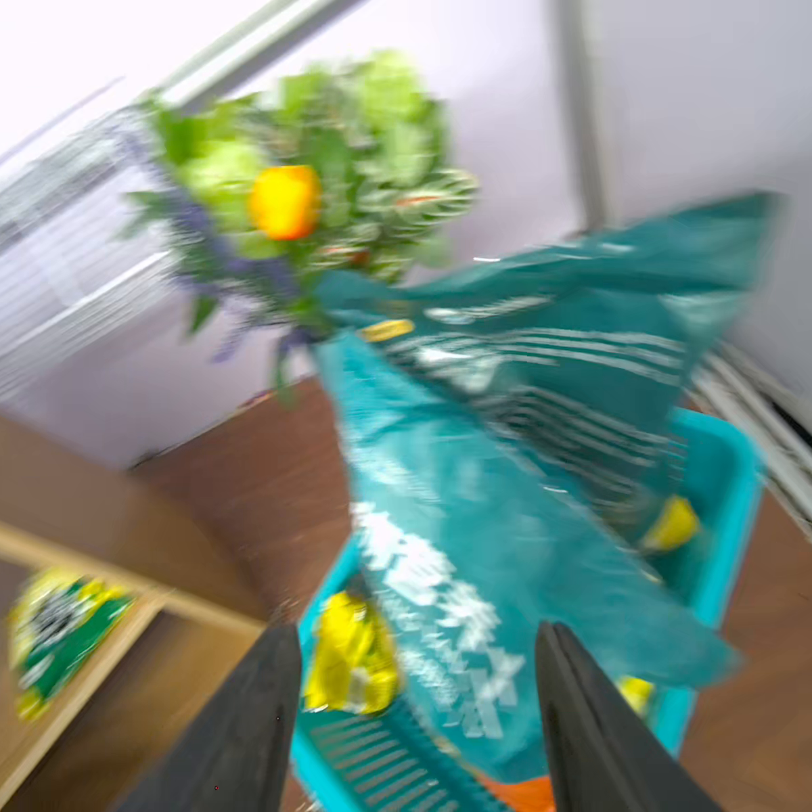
The perforated teal plastic basket seen at (x=369, y=765) is the goal; which way does the bag seen at (x=505, y=379) move relative to the camera: farther or closer? Farther
Given that the perforated teal plastic basket seen at (x=369, y=765) won't move, must the bag seen at (x=505, y=379) go left or right to reach it? Left
To move toward the perforated teal plastic basket seen at (x=369, y=765), should the gripper go up or down in the image? Down
For reaching the perforated teal plastic basket seen at (x=369, y=765), does the bag seen at (x=505, y=379) go up or down in the picture? Down
